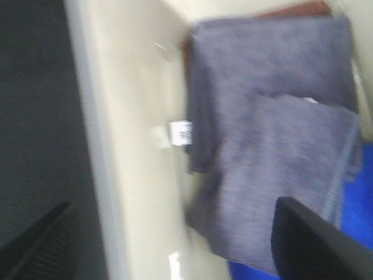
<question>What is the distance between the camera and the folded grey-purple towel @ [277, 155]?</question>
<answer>364 mm</answer>
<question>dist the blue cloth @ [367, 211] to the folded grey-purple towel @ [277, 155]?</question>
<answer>105 mm</answer>
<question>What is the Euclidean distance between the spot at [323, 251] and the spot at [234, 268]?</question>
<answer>294 mm</answer>
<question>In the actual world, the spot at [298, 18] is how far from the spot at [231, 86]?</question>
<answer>99 mm</answer>
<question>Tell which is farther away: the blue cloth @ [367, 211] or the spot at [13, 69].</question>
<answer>the spot at [13, 69]</answer>
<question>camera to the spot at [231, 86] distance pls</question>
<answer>390 mm</answer>
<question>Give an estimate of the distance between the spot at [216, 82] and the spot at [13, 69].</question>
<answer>269 mm</answer>
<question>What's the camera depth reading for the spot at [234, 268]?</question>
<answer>364 mm</answer>
